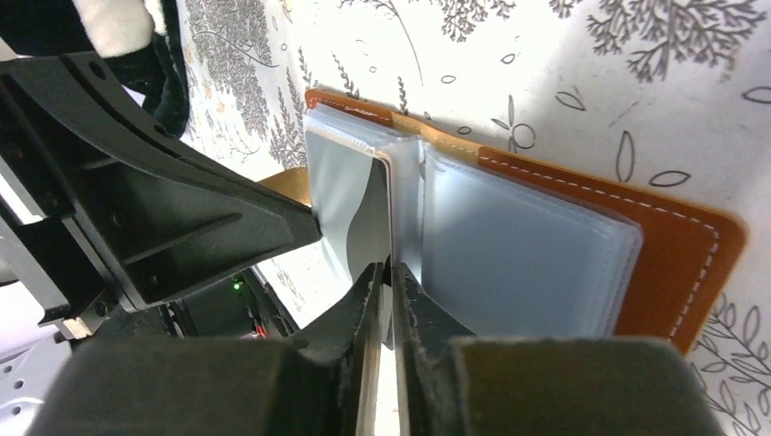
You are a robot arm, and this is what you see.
Fingertips to the thin leaf located at (750, 327), what's the distance? Round it. Say it as you would aloud. -> Ten centimetres.
